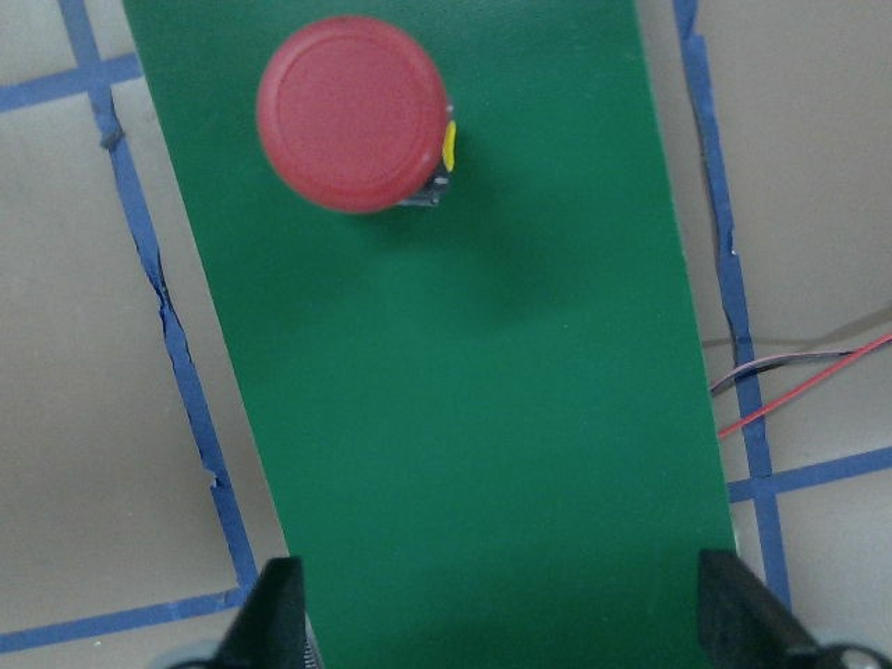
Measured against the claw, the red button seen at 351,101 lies left.
